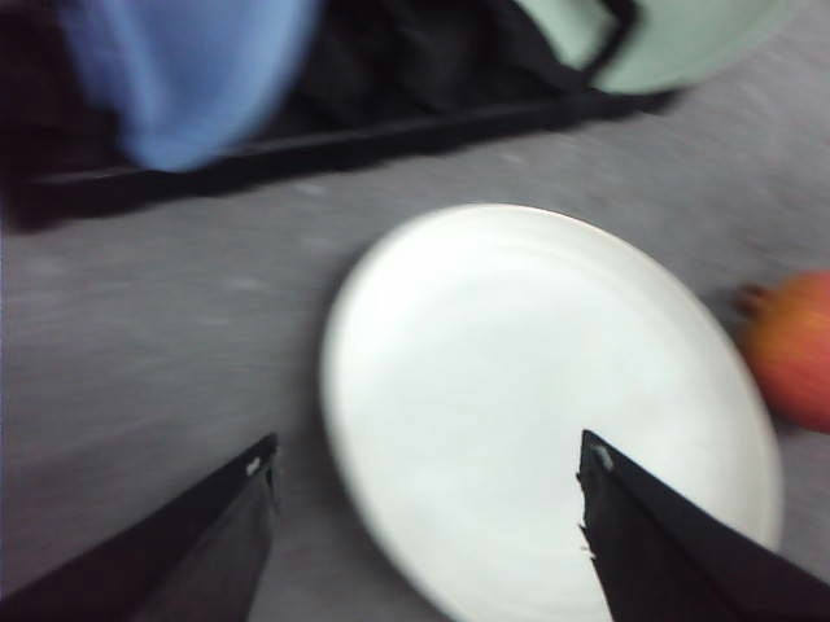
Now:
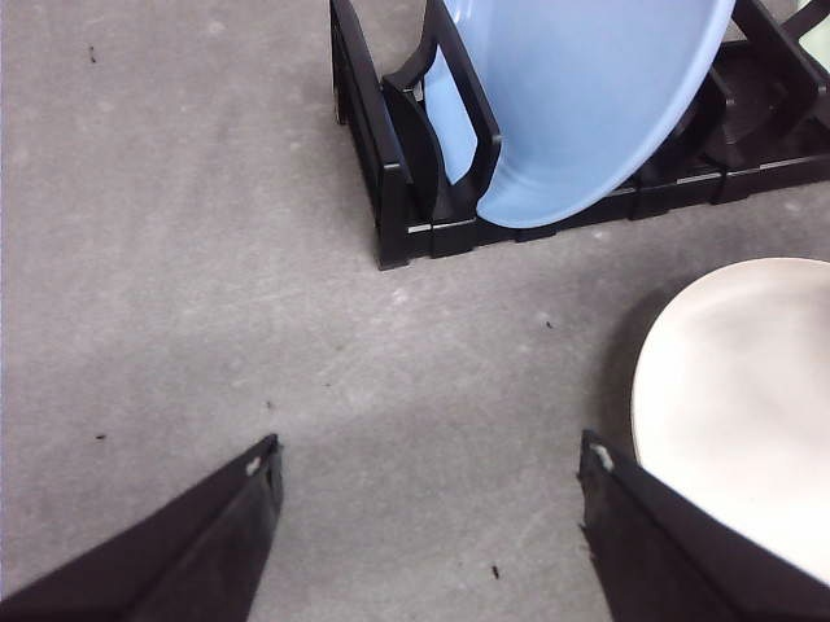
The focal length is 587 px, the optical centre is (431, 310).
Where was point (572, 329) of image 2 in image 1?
[277, 297]
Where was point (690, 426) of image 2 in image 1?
[402, 389]
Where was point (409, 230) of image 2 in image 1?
[44, 184]
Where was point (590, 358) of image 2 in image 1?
[297, 326]
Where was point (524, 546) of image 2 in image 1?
hidden
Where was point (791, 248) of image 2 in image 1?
[508, 197]
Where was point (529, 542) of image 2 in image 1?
hidden
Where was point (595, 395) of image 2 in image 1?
[302, 367]
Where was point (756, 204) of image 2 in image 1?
[475, 154]
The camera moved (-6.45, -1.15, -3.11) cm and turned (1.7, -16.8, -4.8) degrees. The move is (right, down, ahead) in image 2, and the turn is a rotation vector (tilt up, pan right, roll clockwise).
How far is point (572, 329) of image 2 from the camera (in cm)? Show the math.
In image 1: (277, 297)
Lens distortion: small
With the camera's turn undone = (277, 297) rotated by (-1.7, 16.8, 4.8) degrees = (453, 309)
Shift in x = 453 - 572 = -119 px
Pixels from centre = 453 - 431 = 22 px
Depth = (focal length * move right - pixels from centre * move ahead) / shift = (587 * (-6.45) - 22 * (-3.11)) / (-119) = (-3786.15 - (-68.42)) / (-119) = -3717.73 / (-119) = 31.2 cm
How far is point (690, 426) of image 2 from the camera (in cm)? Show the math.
In image 1: (402, 389)
Lens distortion: small
With the camera's turn undone = (402, 389) rotated by (-1.7, 16.8, 4.8) degrees = (569, 414)
Shift in x = 569 - 690 = -121 px
Pixels from centre = 569 - 431 = 138 px
Depth = (focal length * move right - pixels from centre * move ahead) / shift = (587 * (-6.45) - 138 * (-3.11)) / (-121) = (-3786.15 - (-429.18)) / (-121) = -3356.97 / (-121) = 27.7 cm
